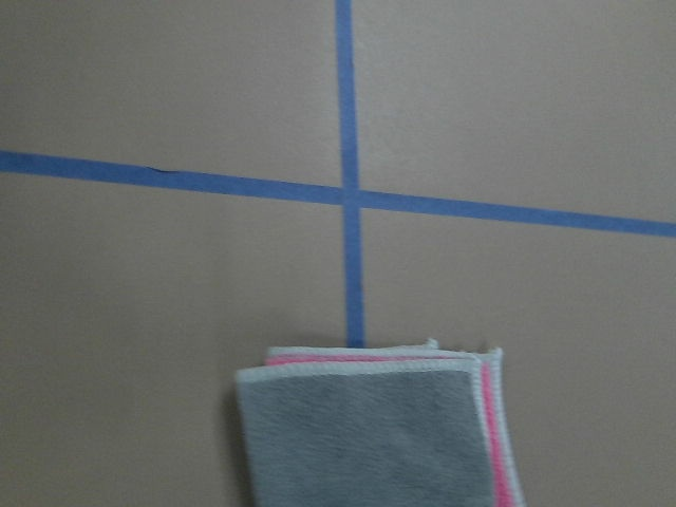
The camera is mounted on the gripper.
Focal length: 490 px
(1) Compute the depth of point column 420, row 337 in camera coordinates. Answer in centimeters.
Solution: About 26.1 cm.
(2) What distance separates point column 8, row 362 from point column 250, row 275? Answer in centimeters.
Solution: I get 10.9 cm.
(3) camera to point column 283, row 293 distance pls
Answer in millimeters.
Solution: It's 246 mm away.
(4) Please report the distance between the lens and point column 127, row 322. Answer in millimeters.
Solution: Estimated at 221 mm.
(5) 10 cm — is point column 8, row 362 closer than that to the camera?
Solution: no
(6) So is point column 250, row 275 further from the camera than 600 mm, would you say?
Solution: no
